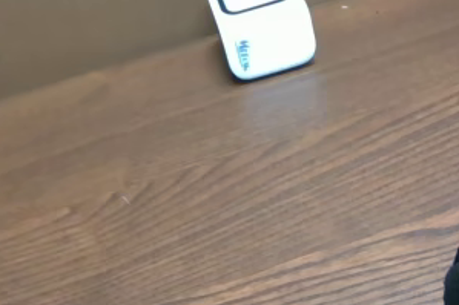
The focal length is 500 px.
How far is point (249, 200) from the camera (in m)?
0.359
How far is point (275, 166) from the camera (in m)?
0.384
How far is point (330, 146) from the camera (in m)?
0.388
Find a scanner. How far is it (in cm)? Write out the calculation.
Location: (260, 19)
Edges: (216, 29), (306, 4)
Size in the image = √((306 - 216)² + (29 - 4)²) = 93 px
True size ≈ 9.1 cm
Depth = focal length × true size / size in the image = 500 × 9.1 / 93 = 48.9 cm
